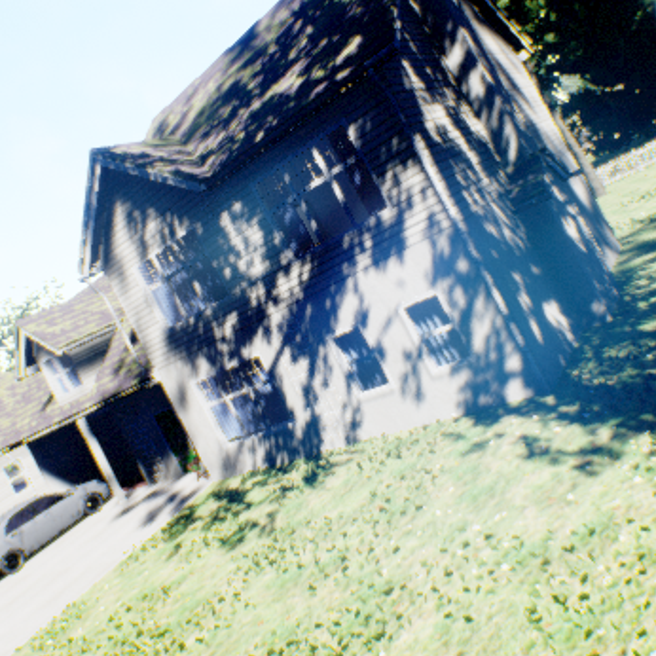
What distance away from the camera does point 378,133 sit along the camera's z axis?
1128cm

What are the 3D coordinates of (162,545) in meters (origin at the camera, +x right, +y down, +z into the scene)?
(-3.80, 4.83, 14.42)

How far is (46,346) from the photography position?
19.3 metres

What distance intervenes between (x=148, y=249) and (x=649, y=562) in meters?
13.0

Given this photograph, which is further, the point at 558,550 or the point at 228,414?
the point at 228,414

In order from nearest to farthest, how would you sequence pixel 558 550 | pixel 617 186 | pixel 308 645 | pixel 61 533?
pixel 558 550 < pixel 308 645 < pixel 61 533 < pixel 617 186

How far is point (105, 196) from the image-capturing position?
15800 mm

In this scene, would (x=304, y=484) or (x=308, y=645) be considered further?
(x=304, y=484)

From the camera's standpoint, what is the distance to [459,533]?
28.1 feet

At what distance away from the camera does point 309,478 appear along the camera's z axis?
45.2 feet

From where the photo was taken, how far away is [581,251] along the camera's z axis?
45.3ft

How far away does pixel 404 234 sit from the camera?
38.7ft

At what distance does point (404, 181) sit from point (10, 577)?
17.1 meters

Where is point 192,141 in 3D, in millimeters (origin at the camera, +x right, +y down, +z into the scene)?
(-3710, -5140, 15923)

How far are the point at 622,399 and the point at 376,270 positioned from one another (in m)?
5.02

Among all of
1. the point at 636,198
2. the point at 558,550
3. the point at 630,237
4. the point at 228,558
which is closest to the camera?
the point at 558,550

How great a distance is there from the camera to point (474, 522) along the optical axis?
28.3ft

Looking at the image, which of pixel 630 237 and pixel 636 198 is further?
pixel 636 198

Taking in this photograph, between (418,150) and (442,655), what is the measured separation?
308 inches

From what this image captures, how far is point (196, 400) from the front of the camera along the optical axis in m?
16.9

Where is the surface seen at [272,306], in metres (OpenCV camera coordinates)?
(-1.33, -0.59, 14.25)

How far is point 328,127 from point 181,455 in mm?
12748

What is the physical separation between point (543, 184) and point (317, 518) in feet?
26.8
